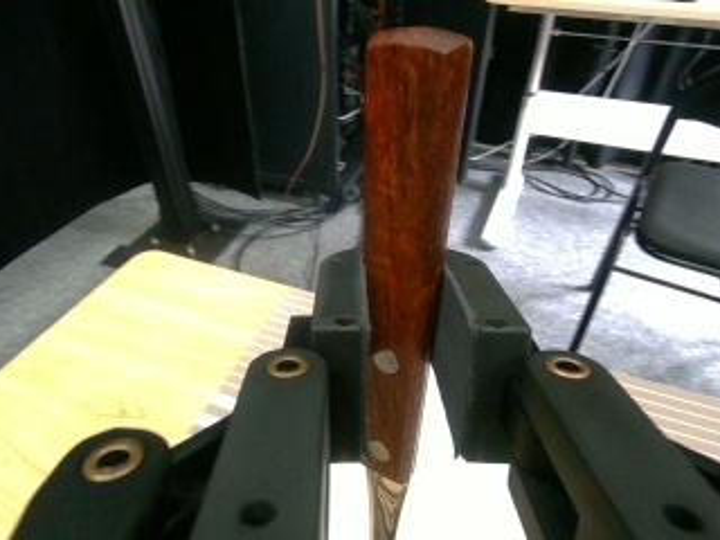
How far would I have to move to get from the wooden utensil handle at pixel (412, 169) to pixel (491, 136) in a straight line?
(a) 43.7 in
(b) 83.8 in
b
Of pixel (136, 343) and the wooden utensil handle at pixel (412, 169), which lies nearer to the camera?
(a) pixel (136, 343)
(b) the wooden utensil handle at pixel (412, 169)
b
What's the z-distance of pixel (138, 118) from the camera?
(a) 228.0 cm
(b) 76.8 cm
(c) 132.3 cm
c
